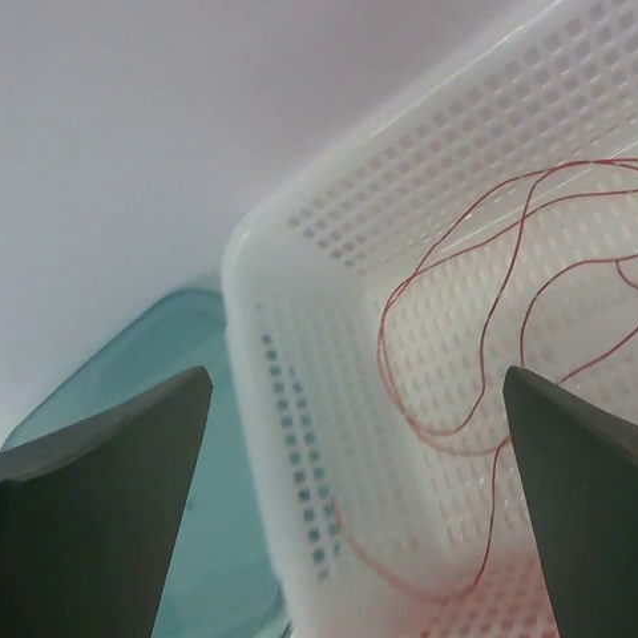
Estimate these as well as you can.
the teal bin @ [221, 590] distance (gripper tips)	34.9 centimetres
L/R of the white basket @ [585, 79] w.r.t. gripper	Right
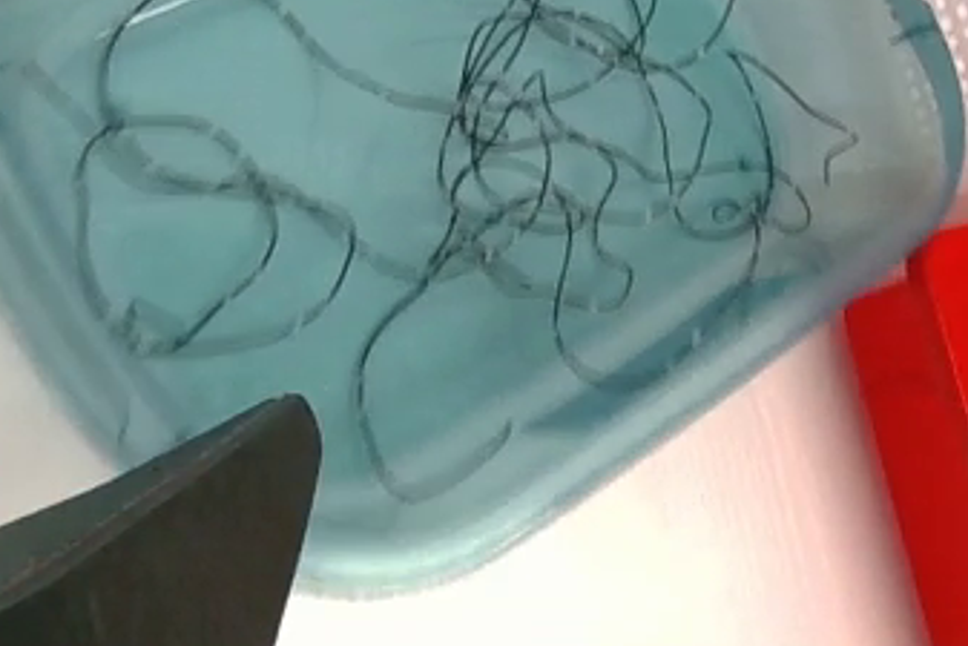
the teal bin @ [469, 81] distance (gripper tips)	34.1 centimetres
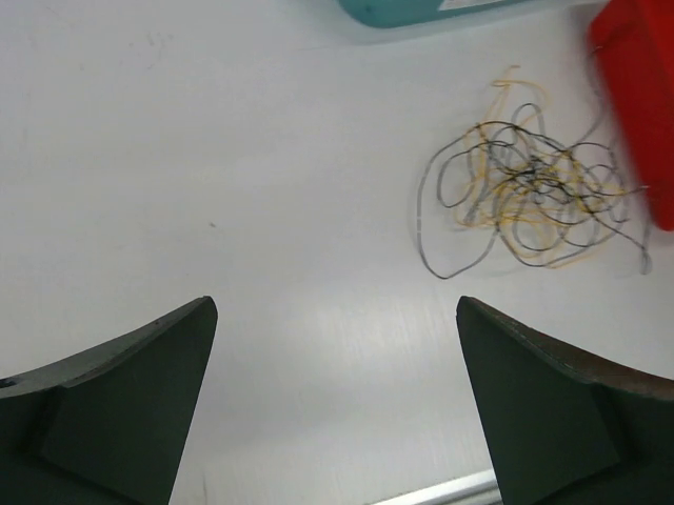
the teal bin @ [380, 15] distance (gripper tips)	38.6 centimetres
